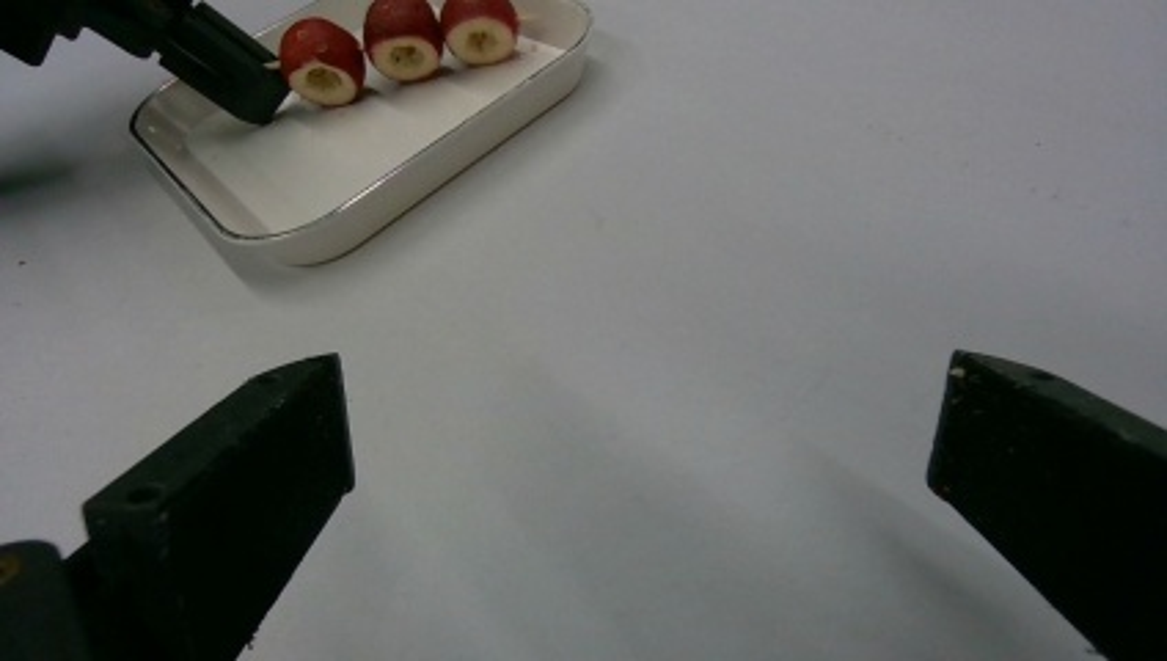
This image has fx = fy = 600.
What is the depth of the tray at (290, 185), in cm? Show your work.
Real span ≈ 13.6 cm
Opposite edges: (170, 189), (561, 98)
Span in the image = √((561 - 170)² + (189 - 98)²) = 401 px
Depth = focal length × real span / span in the image = 600 × 13.6 / 401 = 20.3 cm
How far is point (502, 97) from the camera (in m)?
0.192
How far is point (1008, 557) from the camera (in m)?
0.076
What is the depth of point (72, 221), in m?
0.234
